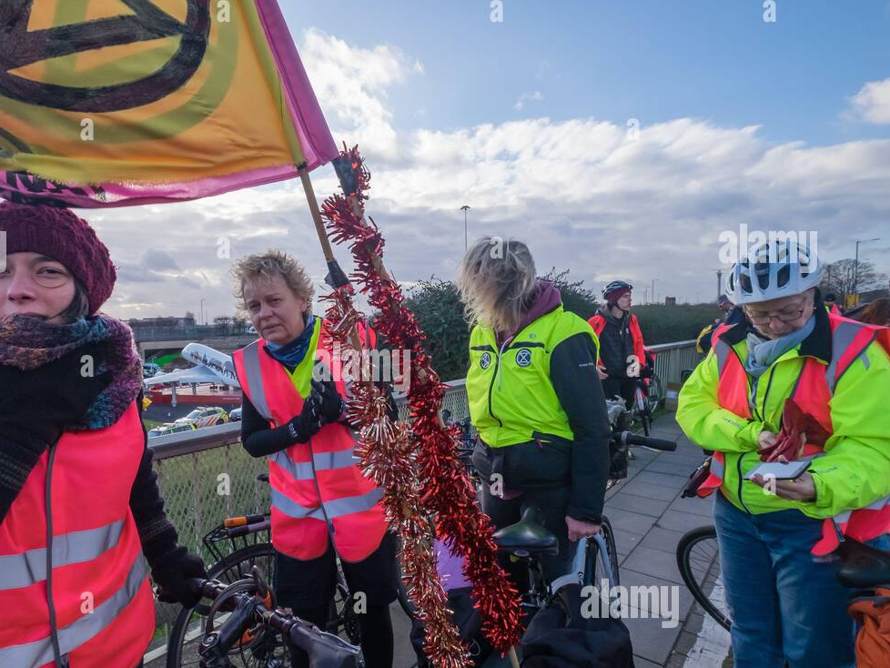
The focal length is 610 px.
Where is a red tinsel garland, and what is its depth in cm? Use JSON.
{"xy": [425, 422], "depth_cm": 125.7}
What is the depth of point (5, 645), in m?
1.047
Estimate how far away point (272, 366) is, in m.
1.873
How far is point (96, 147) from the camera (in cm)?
116.9
